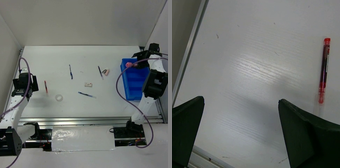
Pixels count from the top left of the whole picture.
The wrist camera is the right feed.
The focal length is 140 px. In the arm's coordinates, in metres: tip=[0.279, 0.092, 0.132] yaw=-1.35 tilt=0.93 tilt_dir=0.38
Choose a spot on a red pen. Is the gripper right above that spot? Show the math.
Red pen: at (323, 70)
Going straight down, the gripper lands at: (256, 95)
Gap right in the image ≈ 0.118 m
Gap up in the image ≈ 0.045 m
Image right, in the arm's axes = (cos(yaw), sin(yaw)) = (cos(-1.35), sin(-1.35)) = (0.219, -0.976)
Image up, in the arm's axes = (-sin(yaw), cos(yaw)) = (0.976, 0.219)
Move = gap right × image right + gap up × image up = 0.118 × (0.219, -0.976) + 0.045 × (0.976, 0.219) = (0.070, -0.105) m
New position = tip + move = (0.279, 0.092) + (0.070, -0.105) = (0.349, -0.013) m
Distance to move = √(0.070² + (-0.105)²) = 0.126 m
Lined up (within 0.02 m)? 0.126 ≥ 0.02, so no
